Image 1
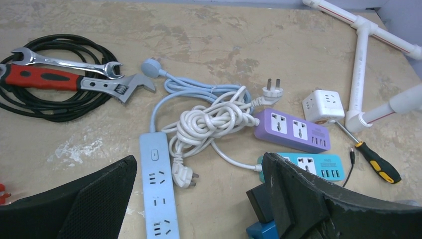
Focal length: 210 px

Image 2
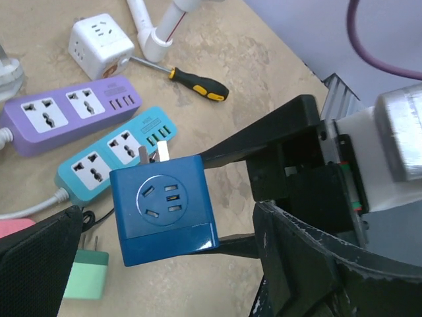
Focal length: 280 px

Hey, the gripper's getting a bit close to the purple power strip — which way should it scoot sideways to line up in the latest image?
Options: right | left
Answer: left
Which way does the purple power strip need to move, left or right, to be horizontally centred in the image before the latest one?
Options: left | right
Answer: left
